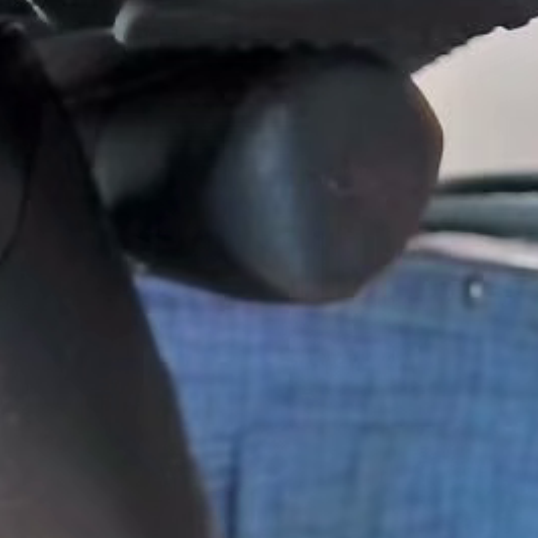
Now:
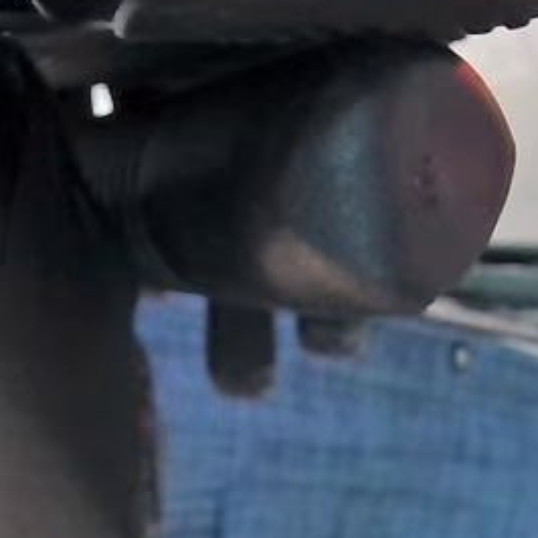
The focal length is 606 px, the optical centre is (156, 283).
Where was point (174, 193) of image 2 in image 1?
moved
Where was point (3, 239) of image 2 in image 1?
on the gripper
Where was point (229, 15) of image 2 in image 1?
on the gripper
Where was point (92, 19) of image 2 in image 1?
on the gripper
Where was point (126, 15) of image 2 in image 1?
on the gripper
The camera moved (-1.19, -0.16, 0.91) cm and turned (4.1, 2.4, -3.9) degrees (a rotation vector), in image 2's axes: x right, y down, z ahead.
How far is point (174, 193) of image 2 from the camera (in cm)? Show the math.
In image 1: it moved, so can't triangulate
Depth ≈ 7.9 cm
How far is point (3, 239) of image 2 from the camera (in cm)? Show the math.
In image 1: it moves with the camera, so can't triangulate
Depth ≈ 6.1 cm
